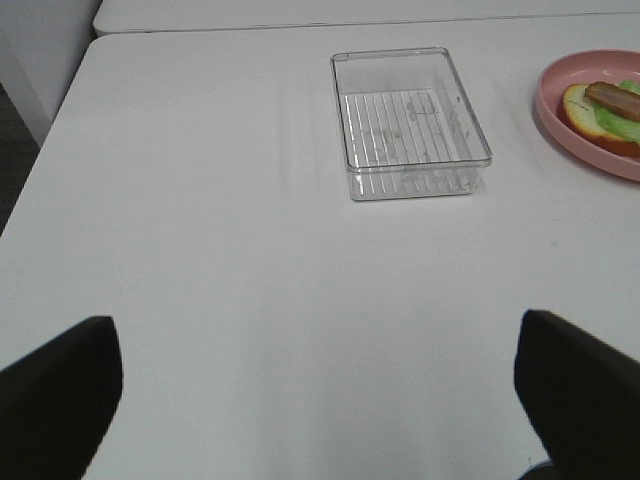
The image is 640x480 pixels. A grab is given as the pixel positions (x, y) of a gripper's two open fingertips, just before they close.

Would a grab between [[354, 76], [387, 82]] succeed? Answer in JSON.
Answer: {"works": false, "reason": "too_narrow"}

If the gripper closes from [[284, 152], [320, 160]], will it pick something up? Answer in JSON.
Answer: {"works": false, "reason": "misses"}

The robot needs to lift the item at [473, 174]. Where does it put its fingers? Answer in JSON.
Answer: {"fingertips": [[435, 126], [486, 124]]}

